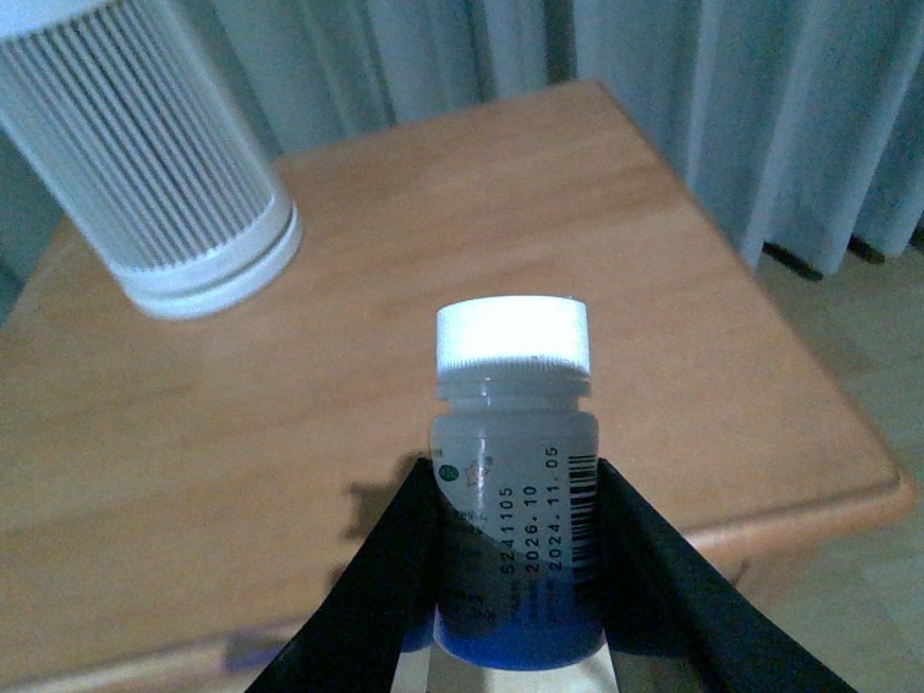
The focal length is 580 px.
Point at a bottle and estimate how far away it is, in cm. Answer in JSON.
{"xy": [514, 441], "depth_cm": 8.4}
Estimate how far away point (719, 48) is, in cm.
66.3
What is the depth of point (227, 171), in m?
0.34
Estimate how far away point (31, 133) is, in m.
0.28
